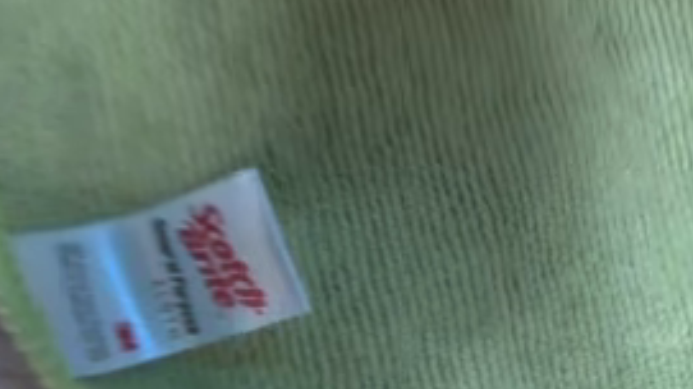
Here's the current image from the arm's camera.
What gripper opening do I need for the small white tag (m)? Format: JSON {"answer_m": 0.019}
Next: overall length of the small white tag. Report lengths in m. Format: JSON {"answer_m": 0.033}
